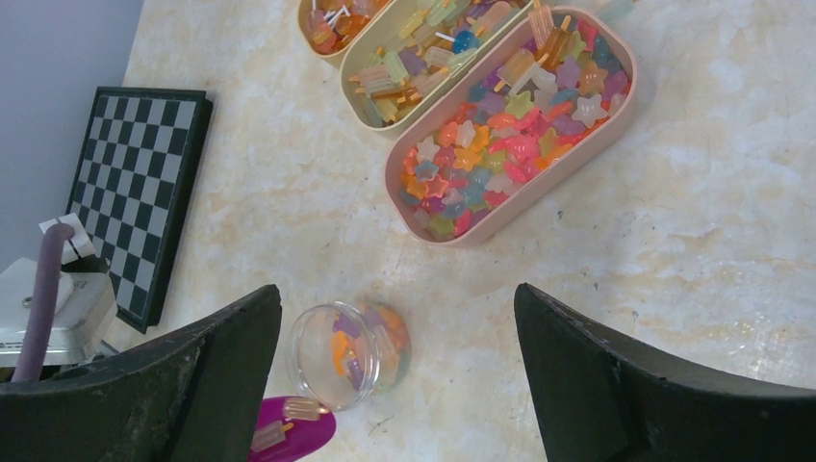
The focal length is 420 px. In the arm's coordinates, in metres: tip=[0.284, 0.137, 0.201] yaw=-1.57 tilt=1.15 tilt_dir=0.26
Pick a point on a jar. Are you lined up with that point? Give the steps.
Jar: pixel (349, 342)
Going straight down, the gripper lands at: (527, 308)
Gap right in the image ~ -0.132 m
Gap up in the image ~ -0.026 m
Image right, in the arm's axes = (cos(yaw), sin(yaw)) = (cos(-1.57), sin(-1.57)) = (0.001, -1.000)
Image up, in the arm's axes = (-sin(yaw), cos(yaw)) = (1.000, 0.001)
Move = gap right * image right + gap up * image up = -0.132 * (0.001, -1.000) + (-0.026) * (1.000, 0.001) = (-0.026, 0.132) m
Goal = tip + move = (0.284, 0.137) + (-0.026, 0.132) = (0.258, 0.269) m
Distance to move = sqrt((-0.026)**2 + 0.132**2) = 0.135 m
Lined up (within 0.02 m)? 0.135 >= 0.02, so no
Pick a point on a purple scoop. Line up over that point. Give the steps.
Purple scoop: pixel (310, 435)
Going straight down, the gripper lands at: (527, 308)
Gap right in the image ~ -0.131 m
Gap up in the image ~ -0.086 m
Image right, in the arm's axes = (cos(yaw), sin(yaw)) = (cos(-1.57), sin(-1.57)) = (0.001, -1.000)
Image up, in the arm's axes = (-sin(yaw), cos(yaw)) = (1.000, 0.001)
Move = gap right * image right + gap up * image up = -0.131 * (0.001, -1.000) + (-0.086) * (1.000, 0.001) = (-0.086, 0.131) m
Goal = tip + move = (0.284, 0.137) + (-0.086, 0.131) = (0.198, 0.268) m
Distance to move = sqrt((-0.086)**2 + 0.131**2) = 0.157 m
Lined up before moving (within 0.02 m)? 0.157 >= 0.02, so no
